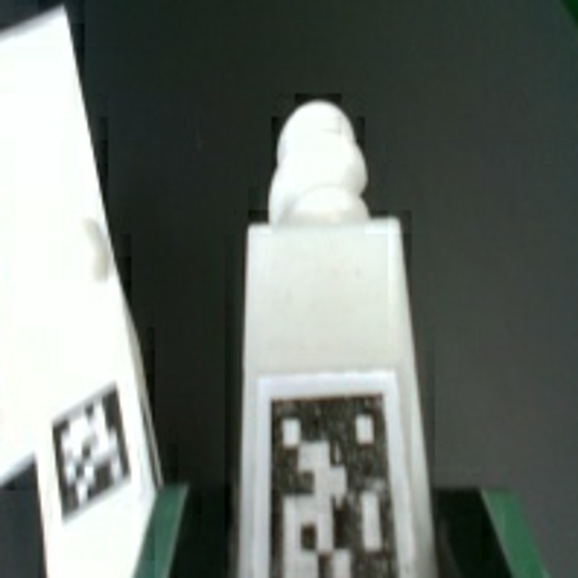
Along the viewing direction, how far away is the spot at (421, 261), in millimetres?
197 mm

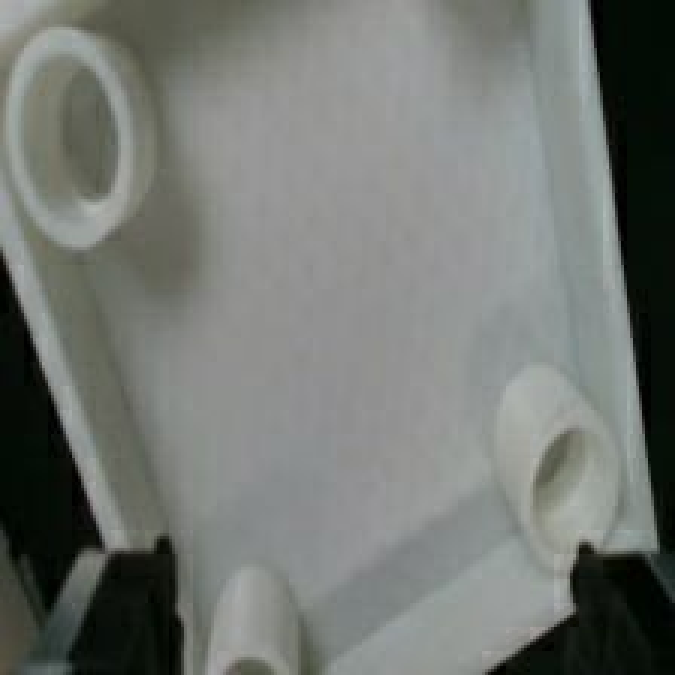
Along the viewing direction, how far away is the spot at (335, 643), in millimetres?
187 mm

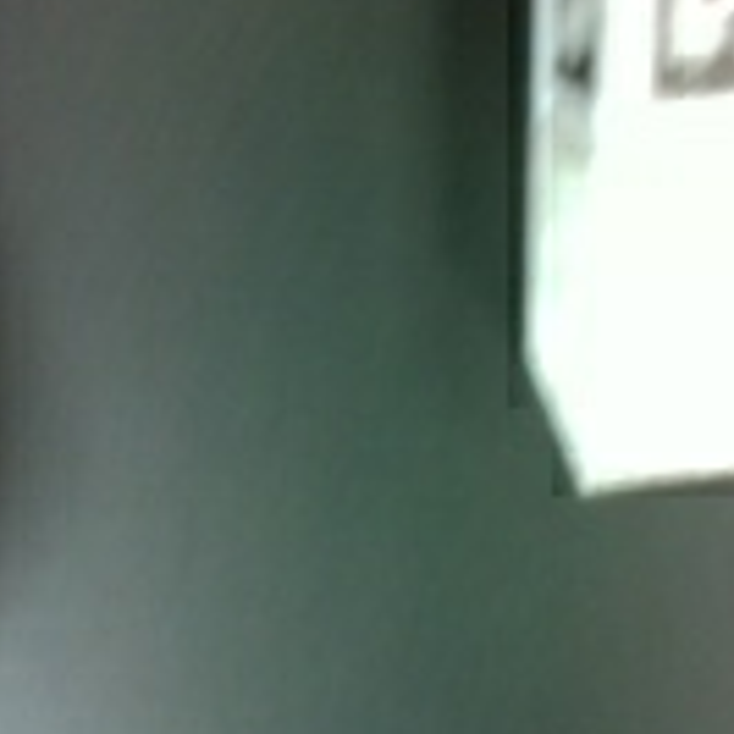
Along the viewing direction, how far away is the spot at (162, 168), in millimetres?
113 mm

